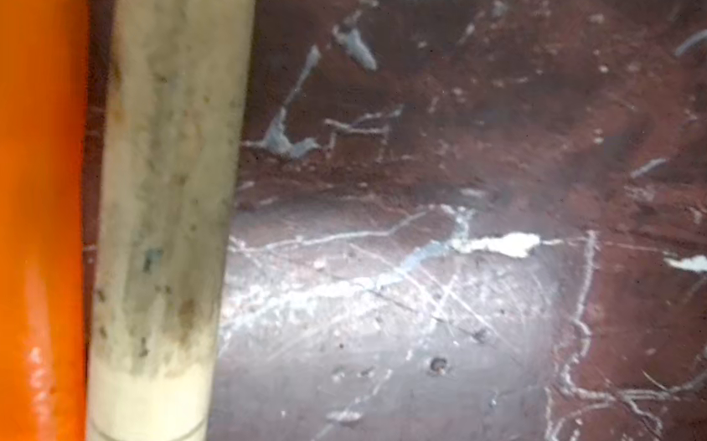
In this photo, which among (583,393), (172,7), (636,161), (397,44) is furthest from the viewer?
(583,393)

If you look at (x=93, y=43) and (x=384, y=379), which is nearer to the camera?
(x=93, y=43)

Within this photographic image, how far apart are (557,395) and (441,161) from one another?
0.07 meters

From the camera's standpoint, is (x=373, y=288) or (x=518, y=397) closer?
(x=373, y=288)

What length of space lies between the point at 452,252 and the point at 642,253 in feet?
0.16

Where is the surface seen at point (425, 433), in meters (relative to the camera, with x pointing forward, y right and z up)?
(0.146, 0.018, -0.051)

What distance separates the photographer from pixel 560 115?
0.394 ft

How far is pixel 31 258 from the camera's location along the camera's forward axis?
0.319 feet

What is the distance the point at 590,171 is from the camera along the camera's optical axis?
0.13 metres

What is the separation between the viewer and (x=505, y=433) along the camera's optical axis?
152 mm

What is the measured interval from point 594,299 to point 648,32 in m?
0.06

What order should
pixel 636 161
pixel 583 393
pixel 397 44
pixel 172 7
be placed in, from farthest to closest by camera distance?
pixel 583 393, pixel 636 161, pixel 397 44, pixel 172 7

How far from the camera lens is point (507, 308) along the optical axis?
136 millimetres

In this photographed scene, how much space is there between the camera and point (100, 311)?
3.91 inches

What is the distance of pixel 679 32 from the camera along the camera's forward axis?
4.65 inches

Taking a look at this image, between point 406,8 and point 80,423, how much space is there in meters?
0.10

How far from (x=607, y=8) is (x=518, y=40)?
1.9 centimetres

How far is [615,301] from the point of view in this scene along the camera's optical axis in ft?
0.47

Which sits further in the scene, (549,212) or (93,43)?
(549,212)

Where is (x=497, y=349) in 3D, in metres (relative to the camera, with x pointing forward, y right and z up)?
(0.141, 0.035, -0.030)

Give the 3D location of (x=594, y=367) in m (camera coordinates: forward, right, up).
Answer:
(0.149, 0.062, -0.036)

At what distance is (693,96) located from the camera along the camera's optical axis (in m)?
0.12

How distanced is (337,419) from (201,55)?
90 millimetres
